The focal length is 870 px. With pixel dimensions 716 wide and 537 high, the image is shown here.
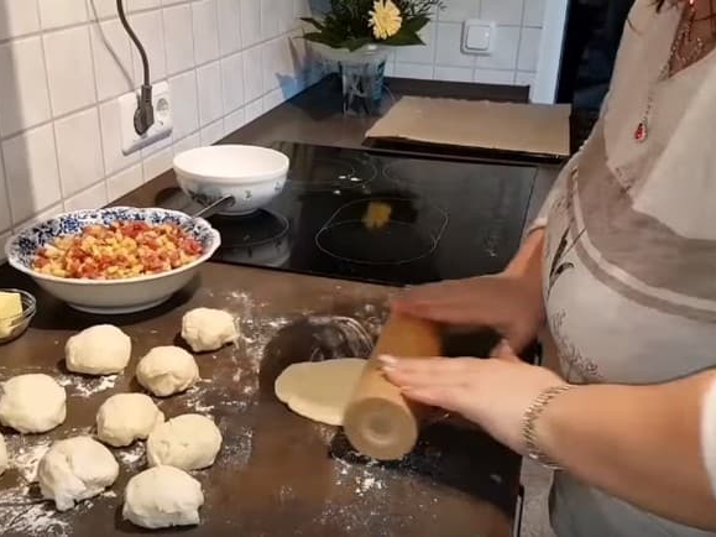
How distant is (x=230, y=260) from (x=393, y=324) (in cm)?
36

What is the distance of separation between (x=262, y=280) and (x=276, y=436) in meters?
0.34

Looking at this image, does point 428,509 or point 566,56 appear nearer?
point 428,509

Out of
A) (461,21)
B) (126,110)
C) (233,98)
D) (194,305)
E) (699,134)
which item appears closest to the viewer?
(699,134)

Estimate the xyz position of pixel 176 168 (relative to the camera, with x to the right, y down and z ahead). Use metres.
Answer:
(-0.27, -0.15, 1.27)

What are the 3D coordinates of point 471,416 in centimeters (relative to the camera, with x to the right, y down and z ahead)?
(9, 12, 72)

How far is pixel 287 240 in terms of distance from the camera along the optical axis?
4.06 feet

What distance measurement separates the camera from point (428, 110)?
1874 millimetres

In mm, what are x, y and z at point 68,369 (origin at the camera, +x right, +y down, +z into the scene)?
(-299, 104, 883)

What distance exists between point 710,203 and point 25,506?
58 centimetres

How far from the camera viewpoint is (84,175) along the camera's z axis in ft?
4.02

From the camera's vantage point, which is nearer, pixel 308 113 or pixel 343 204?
pixel 343 204

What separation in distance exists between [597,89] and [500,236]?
3.49 ft

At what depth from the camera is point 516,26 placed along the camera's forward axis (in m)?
2.08

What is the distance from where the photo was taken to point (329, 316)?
1013 millimetres

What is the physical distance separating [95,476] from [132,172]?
29.4 inches

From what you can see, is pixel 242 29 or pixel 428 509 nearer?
pixel 428 509

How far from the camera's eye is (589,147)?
0.90m

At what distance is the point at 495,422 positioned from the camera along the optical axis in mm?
701

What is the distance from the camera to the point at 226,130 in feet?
5.52

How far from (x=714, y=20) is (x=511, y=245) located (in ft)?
1.92

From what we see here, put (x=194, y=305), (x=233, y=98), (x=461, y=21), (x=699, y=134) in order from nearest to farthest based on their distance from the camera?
(x=699, y=134)
(x=194, y=305)
(x=233, y=98)
(x=461, y=21)

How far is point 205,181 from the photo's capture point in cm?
124
